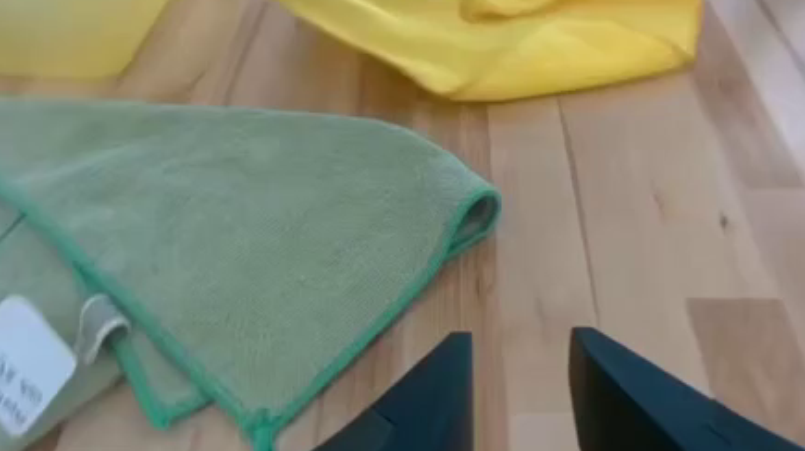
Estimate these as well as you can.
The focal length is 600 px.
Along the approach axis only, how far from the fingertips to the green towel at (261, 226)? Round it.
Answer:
Close to 18 cm.
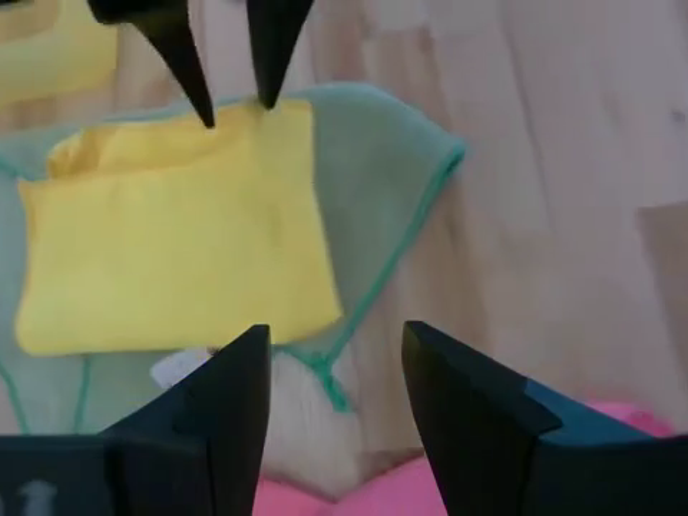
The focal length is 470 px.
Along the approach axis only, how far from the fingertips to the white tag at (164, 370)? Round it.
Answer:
Close to 15 cm.
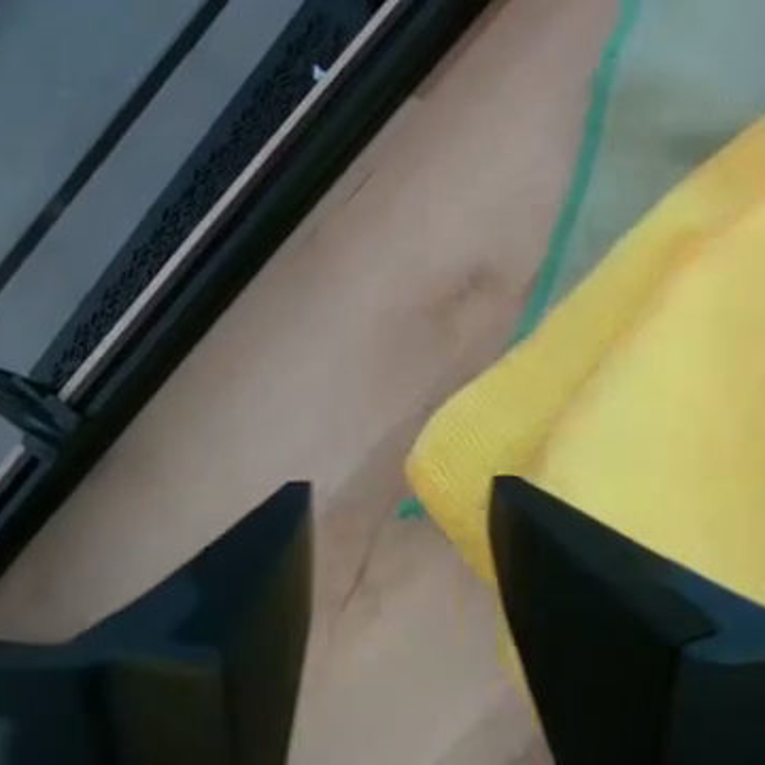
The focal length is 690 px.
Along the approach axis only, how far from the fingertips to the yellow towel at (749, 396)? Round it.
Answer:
Close to 8 cm.
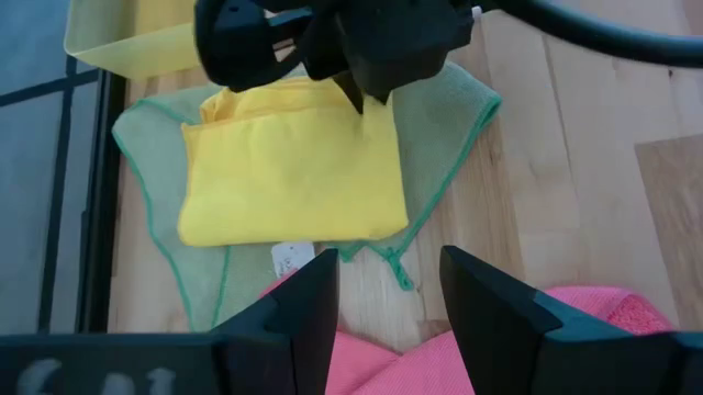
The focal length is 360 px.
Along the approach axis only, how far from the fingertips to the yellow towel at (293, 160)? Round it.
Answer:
Close to 19 cm.
